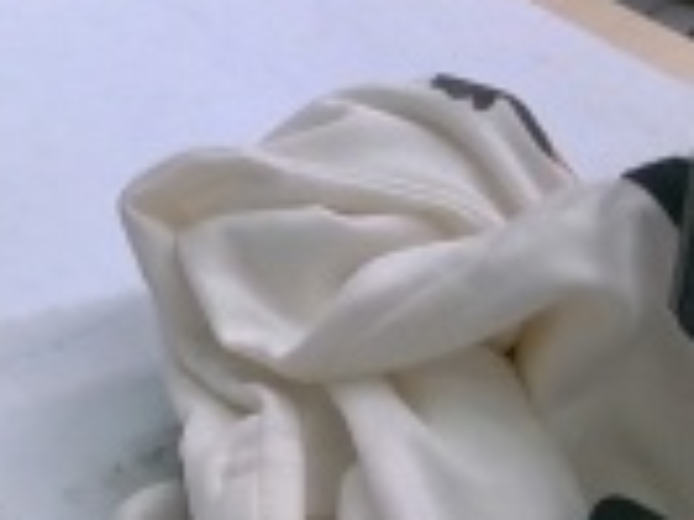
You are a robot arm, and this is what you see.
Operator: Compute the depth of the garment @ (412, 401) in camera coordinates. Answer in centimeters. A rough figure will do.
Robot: 19 cm, roughly.
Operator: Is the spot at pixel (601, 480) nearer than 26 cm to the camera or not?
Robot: Yes.
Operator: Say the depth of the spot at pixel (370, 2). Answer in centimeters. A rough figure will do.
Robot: Looks like 51 cm.
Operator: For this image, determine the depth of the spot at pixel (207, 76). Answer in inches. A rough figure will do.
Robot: Around 16 in.
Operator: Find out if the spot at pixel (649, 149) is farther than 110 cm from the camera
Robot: No.
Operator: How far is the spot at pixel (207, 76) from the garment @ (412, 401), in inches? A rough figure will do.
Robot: Roughly 9 in in a straight line.
